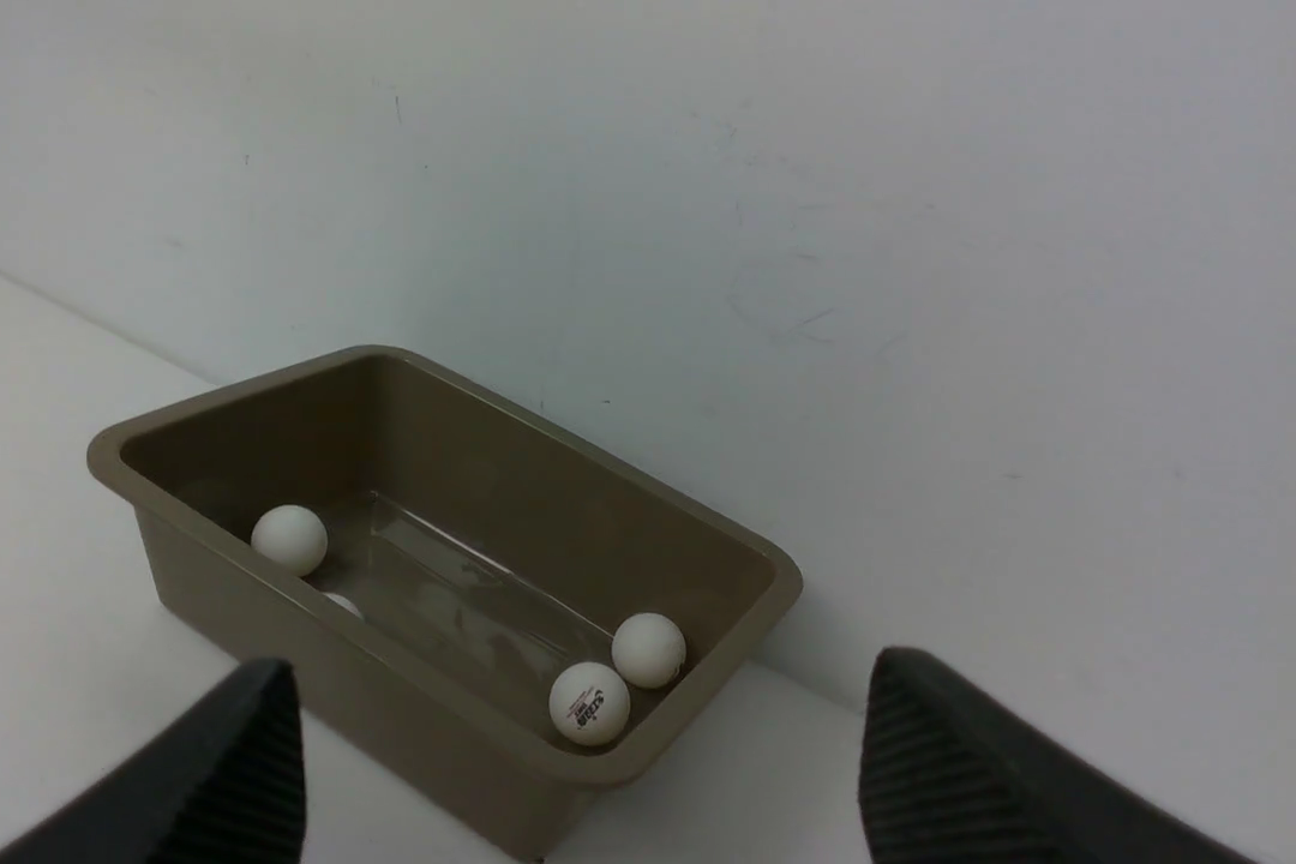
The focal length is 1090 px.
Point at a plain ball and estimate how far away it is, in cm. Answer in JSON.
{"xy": [291, 538], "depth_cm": 58.8}
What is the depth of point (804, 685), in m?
0.644
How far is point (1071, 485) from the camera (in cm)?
53.4
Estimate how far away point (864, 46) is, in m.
0.505
